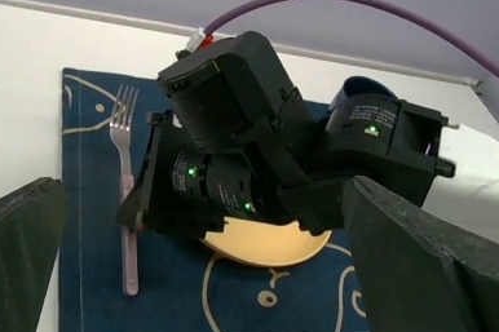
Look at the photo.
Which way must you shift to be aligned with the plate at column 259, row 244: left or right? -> Right, no doubt.
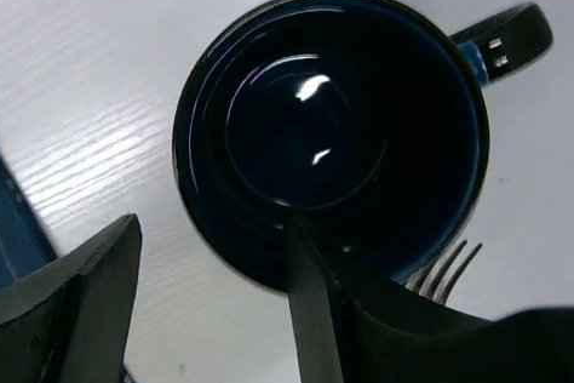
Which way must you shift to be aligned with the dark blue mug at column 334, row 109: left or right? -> Right, no doubt.
